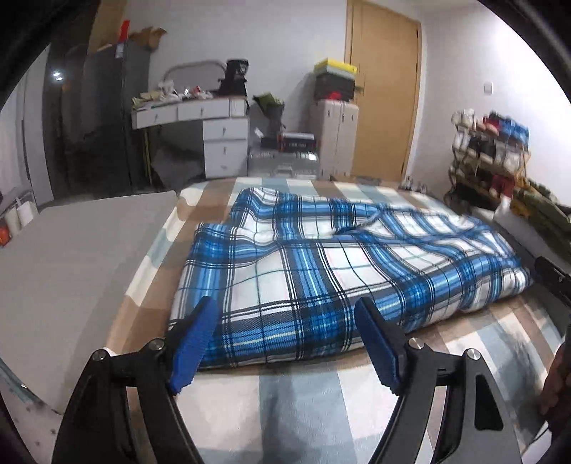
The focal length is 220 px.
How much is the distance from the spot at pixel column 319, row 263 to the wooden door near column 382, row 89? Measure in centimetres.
234cm
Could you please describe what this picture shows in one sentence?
A gripper with blue fingertips faces a blue-and-white plaid cloth lying on a striped surface, with a cluttered desk, shelves of items and a wooden door in the background.
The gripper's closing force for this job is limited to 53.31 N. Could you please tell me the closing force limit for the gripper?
The gripper's closing force is limited to 53.31 N.
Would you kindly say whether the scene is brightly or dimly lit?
Brightly lit
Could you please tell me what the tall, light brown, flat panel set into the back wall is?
A wooden door
